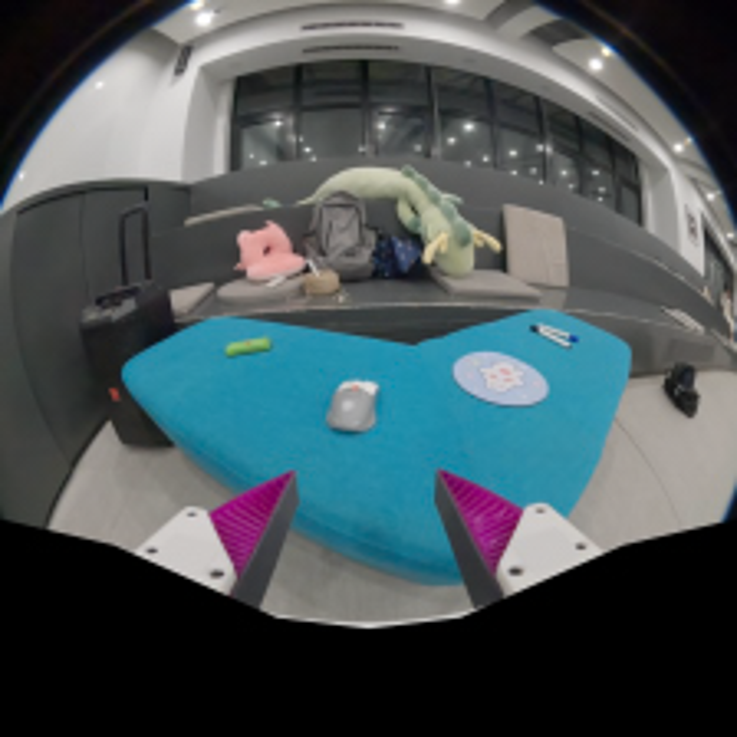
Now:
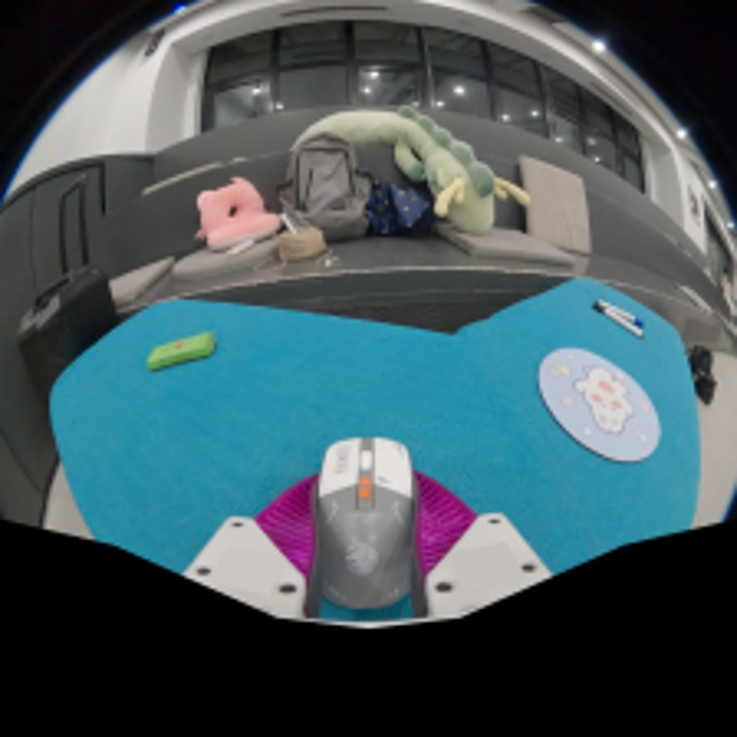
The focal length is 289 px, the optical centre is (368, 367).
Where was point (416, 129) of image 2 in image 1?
[414, 188]
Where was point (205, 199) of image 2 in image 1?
[244, 238]
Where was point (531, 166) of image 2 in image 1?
[513, 213]
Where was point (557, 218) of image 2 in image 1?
[536, 258]
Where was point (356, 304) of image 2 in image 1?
[360, 329]
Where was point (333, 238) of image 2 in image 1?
[346, 279]
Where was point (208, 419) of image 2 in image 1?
[274, 377]
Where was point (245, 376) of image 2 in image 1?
[292, 360]
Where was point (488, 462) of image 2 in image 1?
[412, 395]
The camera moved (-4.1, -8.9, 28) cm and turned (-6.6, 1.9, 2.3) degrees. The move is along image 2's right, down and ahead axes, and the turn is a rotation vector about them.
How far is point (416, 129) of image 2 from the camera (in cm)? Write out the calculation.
In image 1: (414, 188)
Lens distortion: too large to triangulate
Depth by eye ≈ 81.5 cm
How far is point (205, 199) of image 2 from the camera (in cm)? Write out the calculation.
In image 1: (244, 238)
Lens distortion: too large to triangulate
Depth by eye ≈ 80.6 cm
